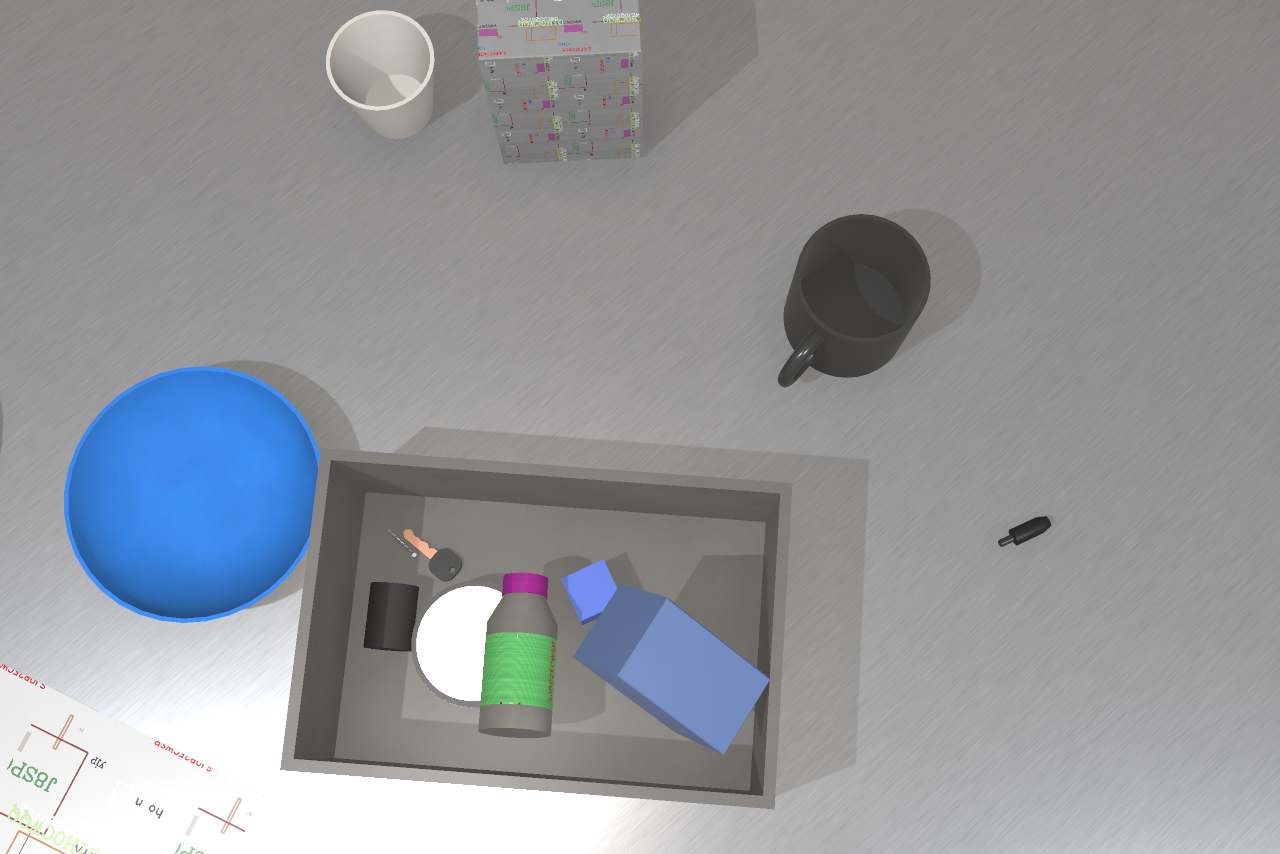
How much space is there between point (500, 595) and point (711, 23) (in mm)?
469

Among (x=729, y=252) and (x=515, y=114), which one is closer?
(x=515, y=114)

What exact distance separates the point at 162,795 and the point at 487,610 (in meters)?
0.258

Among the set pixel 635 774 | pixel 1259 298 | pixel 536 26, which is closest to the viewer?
pixel 536 26

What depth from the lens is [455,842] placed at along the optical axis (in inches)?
38.84

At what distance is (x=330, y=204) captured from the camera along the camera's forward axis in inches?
42.80

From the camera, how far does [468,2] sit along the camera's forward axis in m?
1.123

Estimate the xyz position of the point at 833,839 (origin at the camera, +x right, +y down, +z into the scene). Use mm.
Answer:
(131, 280, 985)

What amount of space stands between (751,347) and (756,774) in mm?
307

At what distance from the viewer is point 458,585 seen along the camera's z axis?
988 millimetres

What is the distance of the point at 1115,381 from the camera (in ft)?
3.458

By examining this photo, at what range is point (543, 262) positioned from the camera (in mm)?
1076

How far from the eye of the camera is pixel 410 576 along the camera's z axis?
40.28 inches

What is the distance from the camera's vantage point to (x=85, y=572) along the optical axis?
0.980 metres

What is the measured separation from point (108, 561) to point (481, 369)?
290 millimetres

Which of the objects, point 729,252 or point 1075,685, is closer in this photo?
point 1075,685

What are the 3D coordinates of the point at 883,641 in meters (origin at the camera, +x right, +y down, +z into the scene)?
(0.170, 0.150, 1.014)
